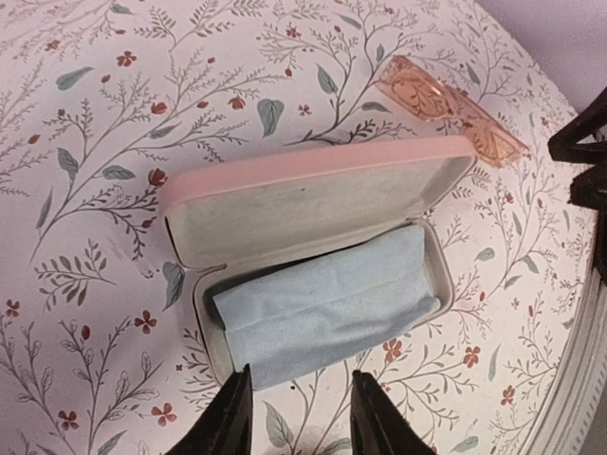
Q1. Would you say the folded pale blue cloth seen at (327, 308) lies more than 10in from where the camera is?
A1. no

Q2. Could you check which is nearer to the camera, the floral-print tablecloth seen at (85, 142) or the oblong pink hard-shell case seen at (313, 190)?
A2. The oblong pink hard-shell case is closer.

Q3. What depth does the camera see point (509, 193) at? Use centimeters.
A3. Point (509, 193) sits about 26.6cm away.

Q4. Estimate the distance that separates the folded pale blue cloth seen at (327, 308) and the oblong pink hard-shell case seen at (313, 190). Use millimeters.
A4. Looks like 82mm.

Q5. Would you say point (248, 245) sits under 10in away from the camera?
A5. yes

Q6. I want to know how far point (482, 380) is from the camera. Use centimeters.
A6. Around 20.5cm.

